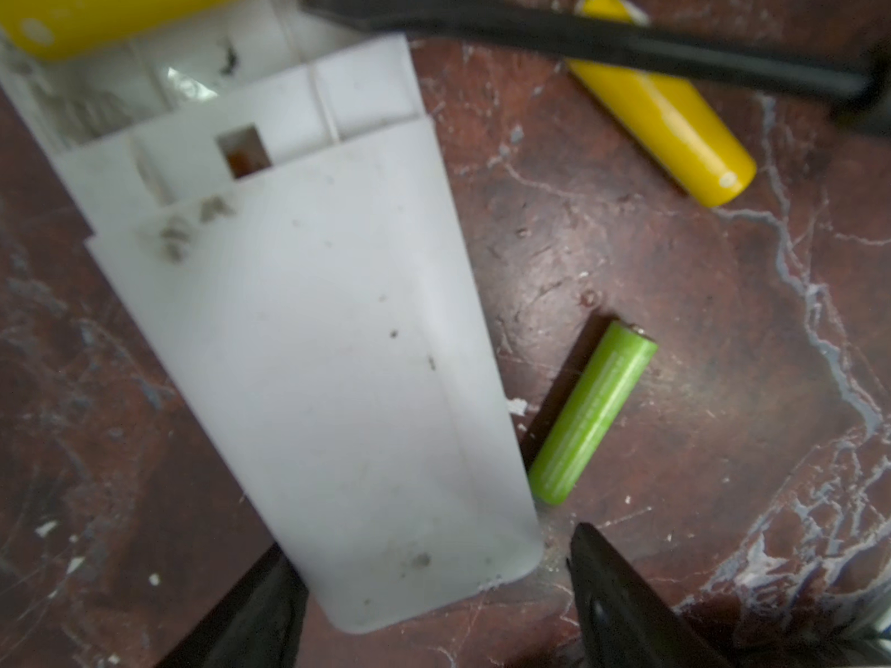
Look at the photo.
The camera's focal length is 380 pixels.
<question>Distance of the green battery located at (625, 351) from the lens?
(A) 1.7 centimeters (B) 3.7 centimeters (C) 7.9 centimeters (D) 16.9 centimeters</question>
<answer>C</answer>
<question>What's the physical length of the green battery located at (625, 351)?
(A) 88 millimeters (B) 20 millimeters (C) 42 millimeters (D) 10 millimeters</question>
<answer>C</answer>
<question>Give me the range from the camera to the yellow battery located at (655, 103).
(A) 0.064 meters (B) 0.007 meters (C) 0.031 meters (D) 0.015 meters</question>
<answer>A</answer>
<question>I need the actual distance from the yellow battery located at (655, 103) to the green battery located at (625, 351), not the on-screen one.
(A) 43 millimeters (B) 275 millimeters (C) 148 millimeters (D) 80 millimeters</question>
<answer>A</answer>
